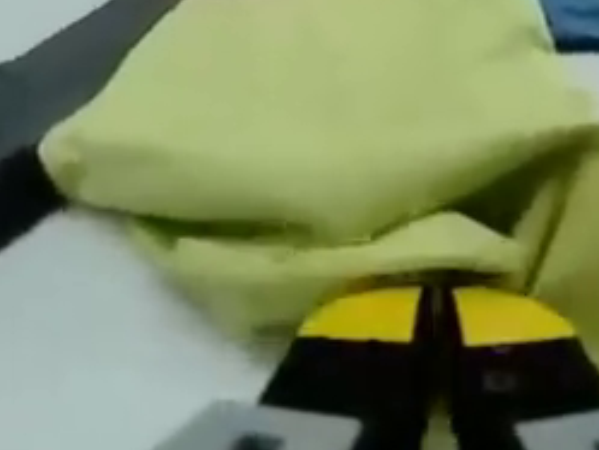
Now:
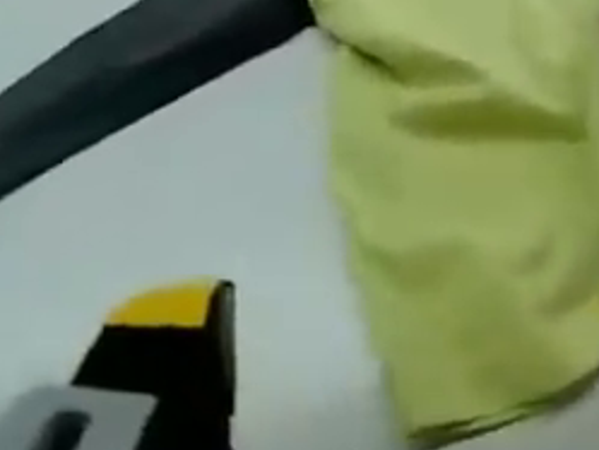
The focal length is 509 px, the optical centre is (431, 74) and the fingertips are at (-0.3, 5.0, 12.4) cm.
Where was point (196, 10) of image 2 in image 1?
out of view
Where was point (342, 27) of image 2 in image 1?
[105, 193]
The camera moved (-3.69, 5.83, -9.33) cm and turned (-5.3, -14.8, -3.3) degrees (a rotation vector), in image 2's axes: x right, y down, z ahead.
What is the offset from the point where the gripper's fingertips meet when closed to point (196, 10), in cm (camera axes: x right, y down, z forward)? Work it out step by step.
In image 1: out of view, so can't triangulate
Estimated depth: about 30.4 cm
Right of the camera: about -15.3 cm
Down from the camera: about -4.2 cm
From the fingertips = (right, down, depth) - fingertips = (-15.3, -4.2, 30.4) - (-0.3, 5.0, 12.4) = (-15.0, -9.2, 18.0) cm
Between the fingers? no
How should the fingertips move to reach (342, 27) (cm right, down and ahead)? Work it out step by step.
In image 1: (105, 193)
Lens distortion: too large to triangulate
Estimated depth: about 27.5 cm
Right of the camera = (x - centre x) * depth / focal length = (342 - 431) * 27.5 / 509 = -4.8 cm
Down from the camera = (y - centre y) * depth / focal length = (27 - 74) * 27.5 / 509 = -2.5 cm
From the fingertips = (right, down, depth) - fingertips = (-4.8, -2.5, 27.5) - (-0.3, 5.0, 12.4) = (-4.5, -7.5, 15.1) cm
Between the fingers? no
